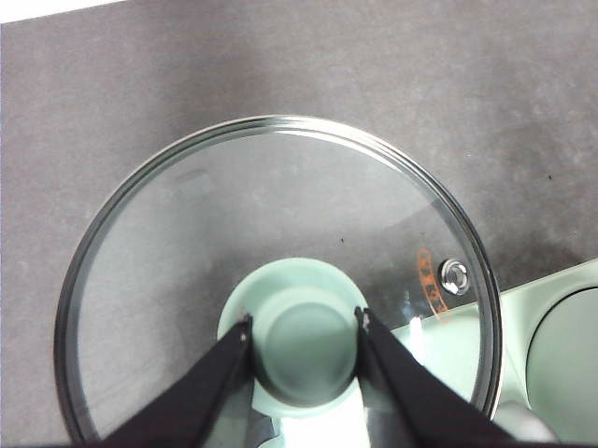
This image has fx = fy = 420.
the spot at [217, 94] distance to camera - 40.8 cm
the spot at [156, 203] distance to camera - 15.8 cm
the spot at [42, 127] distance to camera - 38.1 cm
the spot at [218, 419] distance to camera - 8.3 cm
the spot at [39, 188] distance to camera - 36.8 cm
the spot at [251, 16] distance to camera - 43.2 cm
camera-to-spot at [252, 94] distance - 41.2 cm
